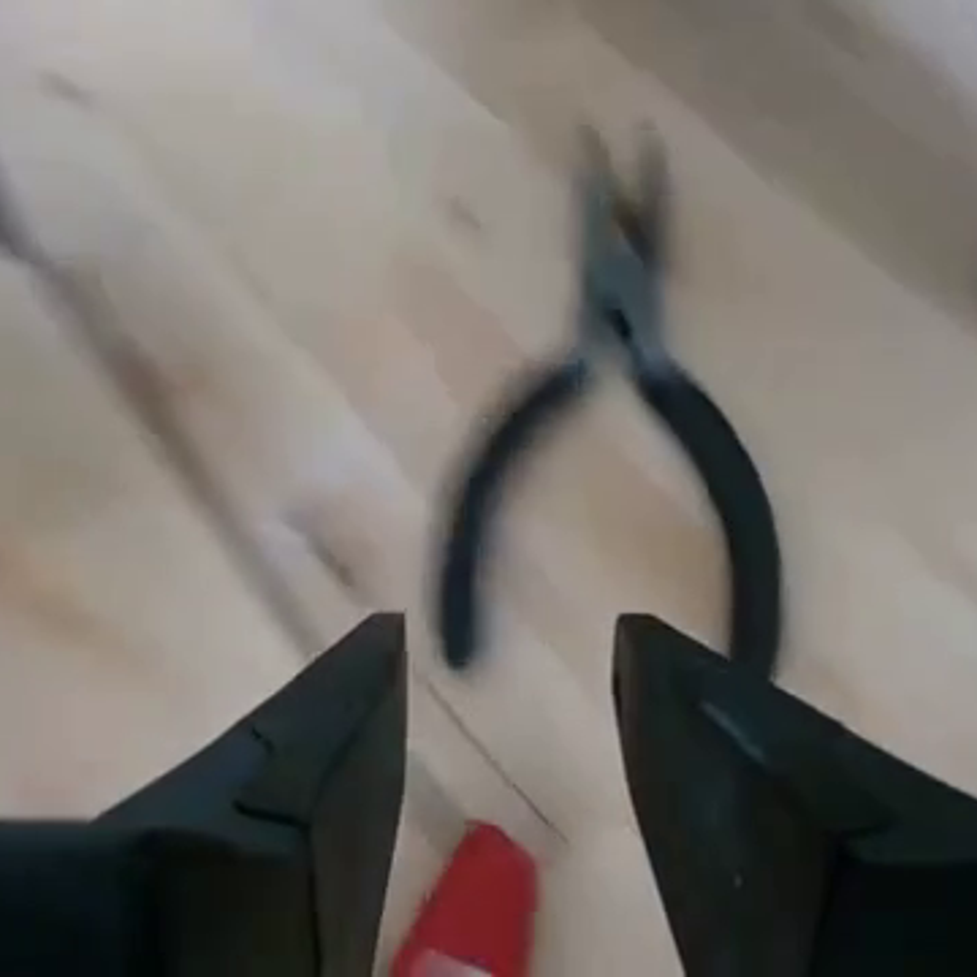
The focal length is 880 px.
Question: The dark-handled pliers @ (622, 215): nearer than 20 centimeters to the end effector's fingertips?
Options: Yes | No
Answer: Yes

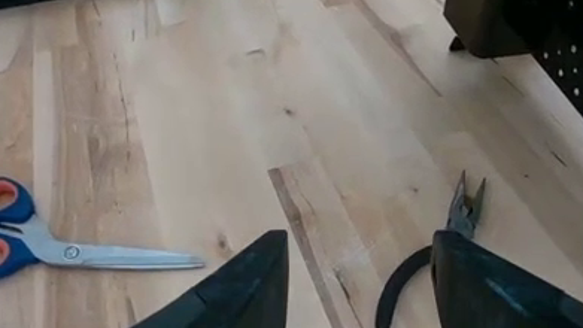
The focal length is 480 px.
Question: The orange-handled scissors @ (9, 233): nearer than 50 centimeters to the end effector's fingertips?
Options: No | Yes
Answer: Yes

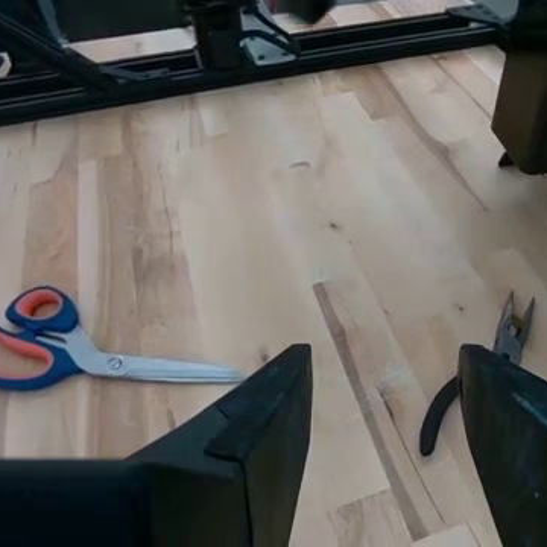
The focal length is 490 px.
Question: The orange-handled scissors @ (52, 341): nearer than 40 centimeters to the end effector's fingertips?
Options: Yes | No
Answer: Yes

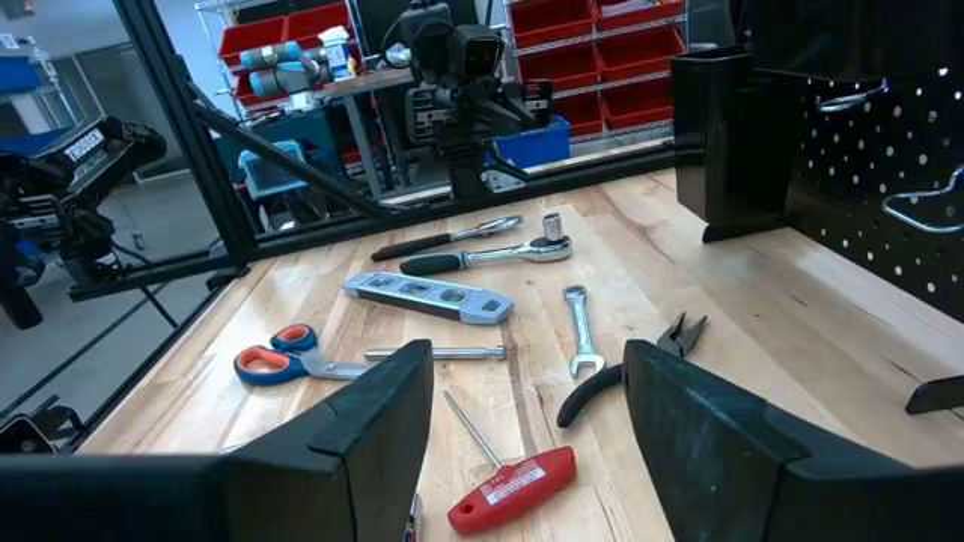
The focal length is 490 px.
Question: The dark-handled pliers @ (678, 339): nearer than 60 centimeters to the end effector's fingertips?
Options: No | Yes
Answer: Yes

